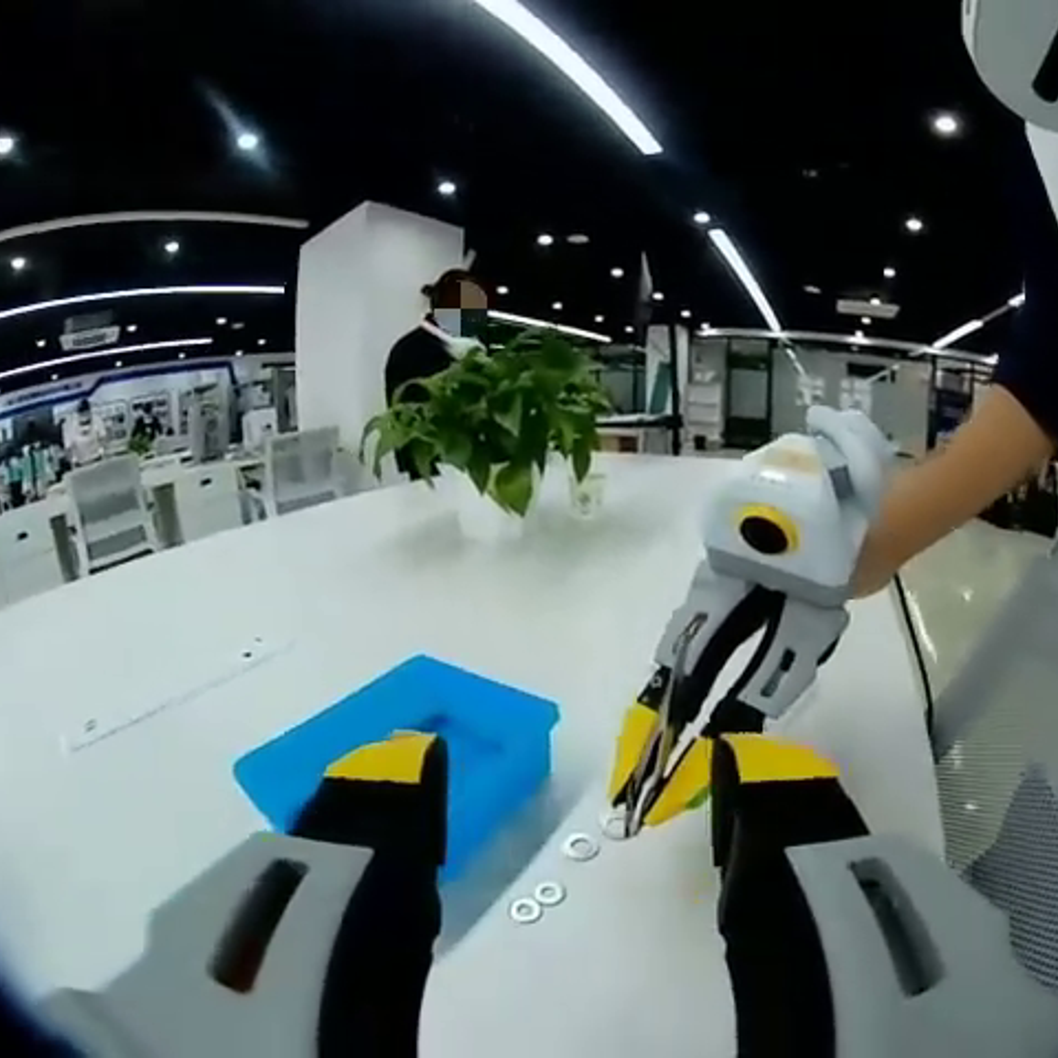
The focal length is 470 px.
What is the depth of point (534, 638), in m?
0.446
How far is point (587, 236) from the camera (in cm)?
389.1
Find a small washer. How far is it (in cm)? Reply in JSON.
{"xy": [549, 893], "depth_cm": 18.1}
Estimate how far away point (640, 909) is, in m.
0.170
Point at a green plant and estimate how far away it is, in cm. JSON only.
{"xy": [490, 417], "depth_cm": 63.4}
